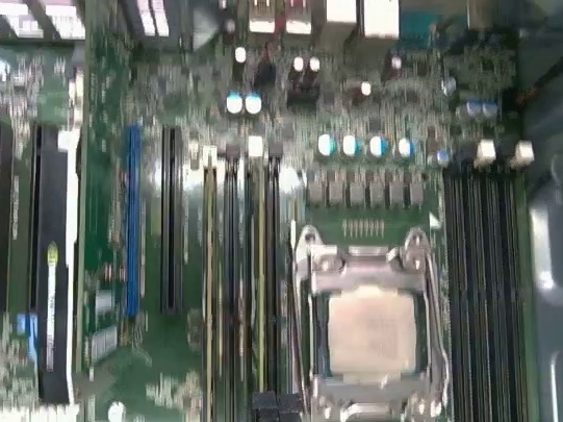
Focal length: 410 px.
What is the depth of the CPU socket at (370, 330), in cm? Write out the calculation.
Real size: about 7.4 cm
Endpoints: (295, 330), (441, 330)
Size in the image = 441 - 295 = 146 px
Depth = focal length * real size / size in the image = 410 * 7.4 / 146 = 20.8 cm
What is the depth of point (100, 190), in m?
0.145
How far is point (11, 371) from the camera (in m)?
0.190
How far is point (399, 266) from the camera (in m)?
0.204
